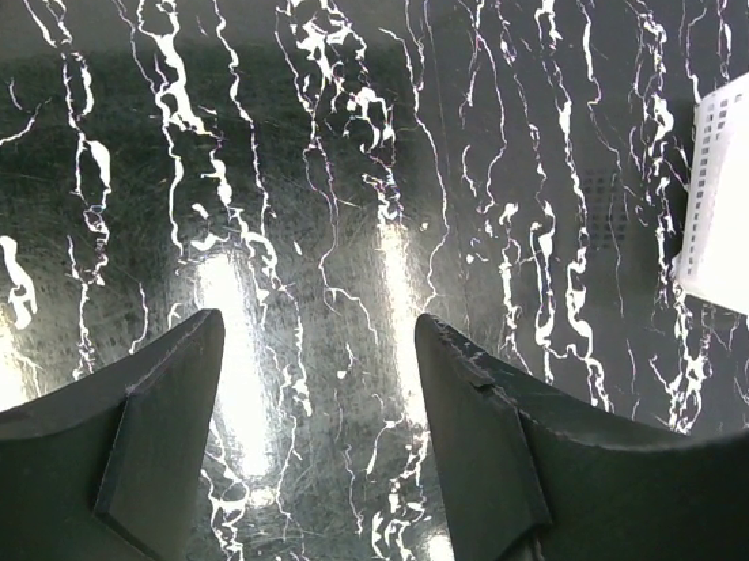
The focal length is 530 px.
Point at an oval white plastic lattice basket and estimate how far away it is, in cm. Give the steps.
Position in the image: (718, 270)
Opposite edges: (717, 90), (717, 303)
Size in the image = 303 − 90 = 213 px
Actual size ≈ 19.9 cm
Depth = focal length × actual size / size in the image = 530 × 19.9 / 213 = 49.5 cm
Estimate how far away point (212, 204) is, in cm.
33.6
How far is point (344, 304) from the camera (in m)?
0.38
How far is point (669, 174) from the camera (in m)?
0.50
